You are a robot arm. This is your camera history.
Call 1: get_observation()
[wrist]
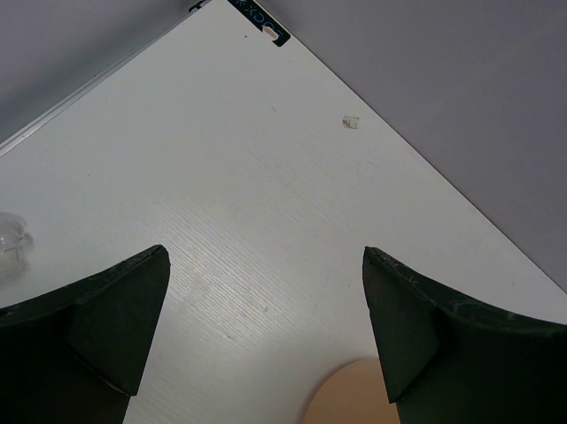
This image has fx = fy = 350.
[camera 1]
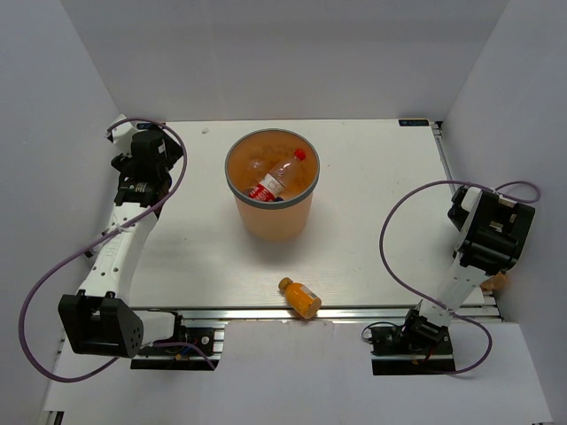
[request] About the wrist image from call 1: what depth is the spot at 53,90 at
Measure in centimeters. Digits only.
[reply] 39.5
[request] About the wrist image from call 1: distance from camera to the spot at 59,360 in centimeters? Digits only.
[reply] 7.6
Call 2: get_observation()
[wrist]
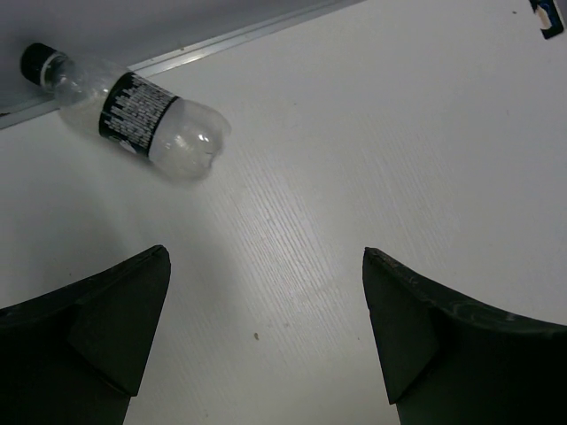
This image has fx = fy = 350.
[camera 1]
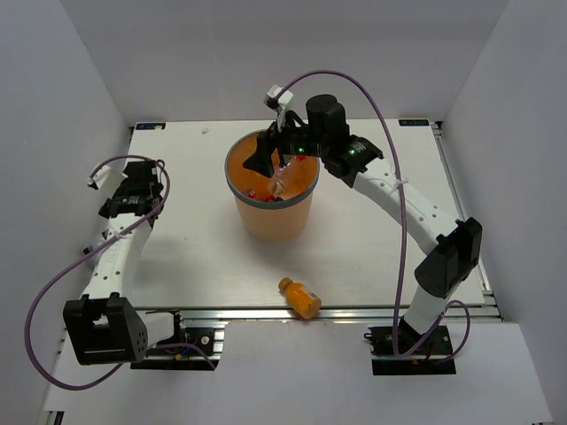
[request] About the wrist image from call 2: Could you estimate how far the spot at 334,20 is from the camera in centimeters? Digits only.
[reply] 34.7
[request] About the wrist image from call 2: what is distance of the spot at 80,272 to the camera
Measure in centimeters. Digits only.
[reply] 28.4
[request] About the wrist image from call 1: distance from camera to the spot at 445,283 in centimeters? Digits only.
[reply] 51.7
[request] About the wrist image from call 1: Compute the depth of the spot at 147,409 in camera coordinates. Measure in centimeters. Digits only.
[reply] 34.1
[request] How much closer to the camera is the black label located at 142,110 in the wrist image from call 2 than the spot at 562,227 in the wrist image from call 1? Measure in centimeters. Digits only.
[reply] 27.2
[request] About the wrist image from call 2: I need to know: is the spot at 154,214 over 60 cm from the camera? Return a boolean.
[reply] False
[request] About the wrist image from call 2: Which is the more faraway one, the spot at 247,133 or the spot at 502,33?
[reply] spot at 502,33
